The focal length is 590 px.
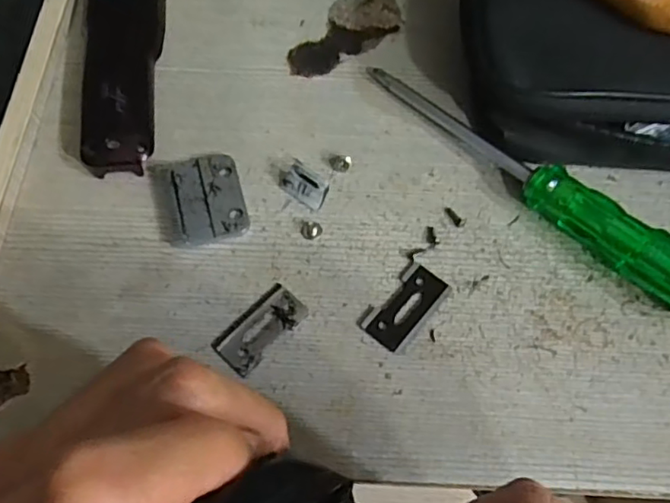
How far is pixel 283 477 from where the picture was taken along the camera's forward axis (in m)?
0.13

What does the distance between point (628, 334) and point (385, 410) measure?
0.361 ft

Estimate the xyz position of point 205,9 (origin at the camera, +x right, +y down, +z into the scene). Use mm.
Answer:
(-73, -137, 336)

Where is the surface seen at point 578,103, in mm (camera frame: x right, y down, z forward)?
(104, -63, 256)

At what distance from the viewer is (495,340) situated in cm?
25.5

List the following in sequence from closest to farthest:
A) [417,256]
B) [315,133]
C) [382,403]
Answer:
[382,403] < [417,256] < [315,133]

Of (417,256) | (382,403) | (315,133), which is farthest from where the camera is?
(315,133)

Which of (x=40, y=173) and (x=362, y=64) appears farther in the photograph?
(x=362, y=64)

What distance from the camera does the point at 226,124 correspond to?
0.999ft

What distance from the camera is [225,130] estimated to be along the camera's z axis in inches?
11.91

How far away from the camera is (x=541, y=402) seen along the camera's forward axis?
0.24 metres

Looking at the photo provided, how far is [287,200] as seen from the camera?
285 mm

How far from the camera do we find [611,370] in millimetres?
248

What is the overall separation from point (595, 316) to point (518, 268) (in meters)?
0.04

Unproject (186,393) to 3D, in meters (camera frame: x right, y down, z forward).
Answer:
(-0.036, 0.034, 0.143)

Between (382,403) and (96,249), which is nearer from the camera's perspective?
(382,403)

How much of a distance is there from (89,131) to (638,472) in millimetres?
280

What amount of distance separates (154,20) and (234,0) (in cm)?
4.8

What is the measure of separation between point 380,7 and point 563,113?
0.13m

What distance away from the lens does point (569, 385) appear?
0.807 ft

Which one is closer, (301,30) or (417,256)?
(417,256)

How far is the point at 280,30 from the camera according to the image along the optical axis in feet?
1.08

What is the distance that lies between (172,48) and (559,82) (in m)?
0.20
